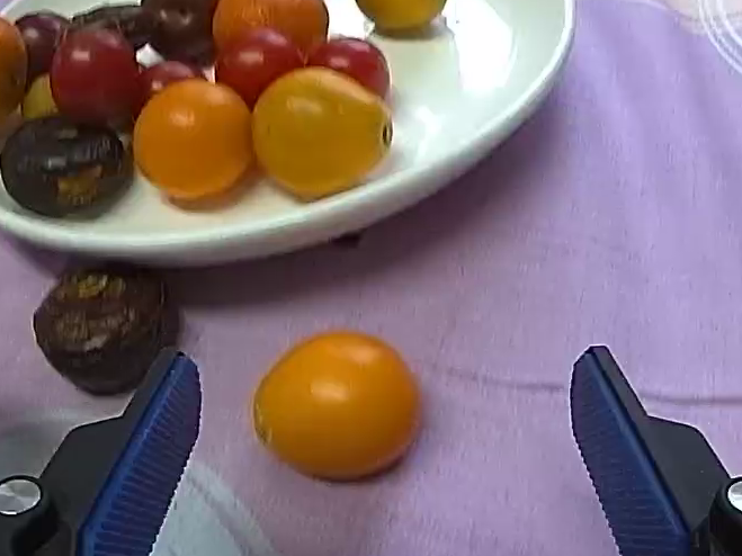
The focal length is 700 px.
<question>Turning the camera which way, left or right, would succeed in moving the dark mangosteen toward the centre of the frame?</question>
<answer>left</answer>
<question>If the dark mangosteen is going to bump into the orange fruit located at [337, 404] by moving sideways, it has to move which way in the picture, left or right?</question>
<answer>right</answer>
